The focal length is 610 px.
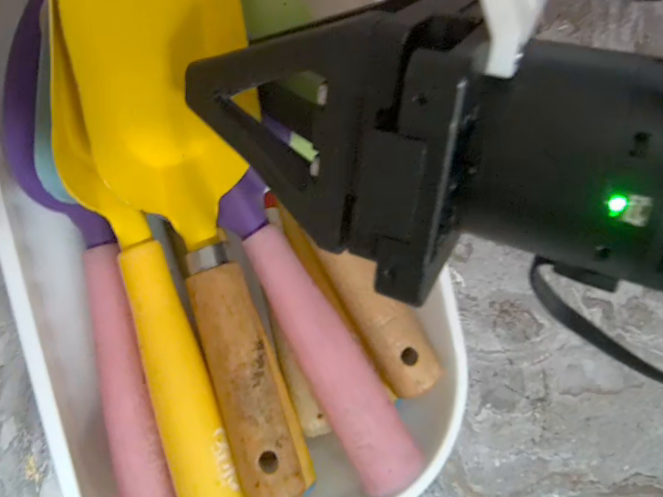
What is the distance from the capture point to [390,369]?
0.255 meters

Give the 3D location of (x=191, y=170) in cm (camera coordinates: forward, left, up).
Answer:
(21.2, 5.1, 2.6)

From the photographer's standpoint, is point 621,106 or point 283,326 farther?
point 283,326

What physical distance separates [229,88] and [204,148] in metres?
0.034

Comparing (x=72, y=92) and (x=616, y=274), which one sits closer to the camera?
(x=616, y=274)

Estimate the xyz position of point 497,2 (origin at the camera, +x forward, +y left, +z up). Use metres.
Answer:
(0.149, -0.038, 0.055)

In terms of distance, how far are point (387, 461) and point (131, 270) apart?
0.116 meters

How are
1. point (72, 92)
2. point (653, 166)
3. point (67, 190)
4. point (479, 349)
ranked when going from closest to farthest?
1. point (653, 166)
2. point (72, 92)
3. point (67, 190)
4. point (479, 349)

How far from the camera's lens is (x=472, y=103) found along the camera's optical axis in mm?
153

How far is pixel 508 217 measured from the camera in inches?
6.53

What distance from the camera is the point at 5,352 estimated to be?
0.235 metres

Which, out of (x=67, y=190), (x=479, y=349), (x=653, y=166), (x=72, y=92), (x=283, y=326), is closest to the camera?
(x=653, y=166)

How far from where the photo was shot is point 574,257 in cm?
16.6

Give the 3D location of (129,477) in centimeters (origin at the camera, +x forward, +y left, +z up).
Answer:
(22.5, 7.6, -7.9)

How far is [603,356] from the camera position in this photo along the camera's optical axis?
399 mm

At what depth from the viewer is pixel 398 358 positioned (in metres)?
0.253

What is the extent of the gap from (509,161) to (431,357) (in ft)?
0.373

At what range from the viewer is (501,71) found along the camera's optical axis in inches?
6.23

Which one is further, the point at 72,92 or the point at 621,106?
the point at 72,92

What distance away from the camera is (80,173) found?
0.199m

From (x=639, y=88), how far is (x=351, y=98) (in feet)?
0.217

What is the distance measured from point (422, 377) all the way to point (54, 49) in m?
0.179

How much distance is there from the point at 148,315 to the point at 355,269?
0.082 m
